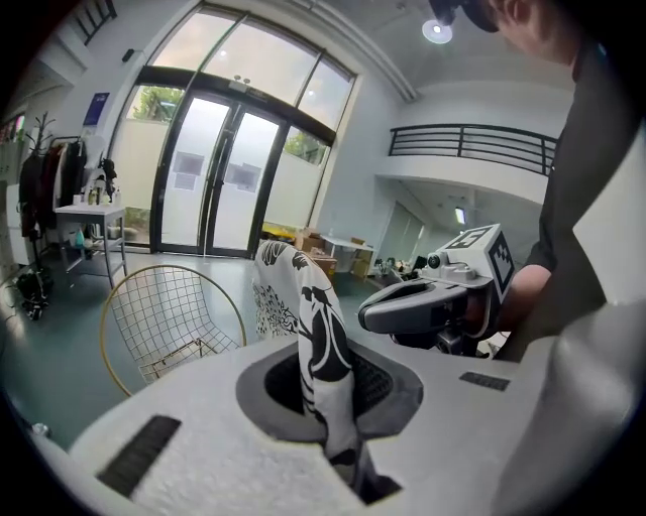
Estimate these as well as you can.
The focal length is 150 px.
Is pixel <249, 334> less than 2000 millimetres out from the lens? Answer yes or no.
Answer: Yes.
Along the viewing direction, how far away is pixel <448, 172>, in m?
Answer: 1.902
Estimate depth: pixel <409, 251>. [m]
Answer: 6.192
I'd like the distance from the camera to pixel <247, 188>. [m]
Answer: 2.123
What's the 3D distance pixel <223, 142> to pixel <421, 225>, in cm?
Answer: 727.9
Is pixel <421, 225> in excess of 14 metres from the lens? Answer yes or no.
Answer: No.
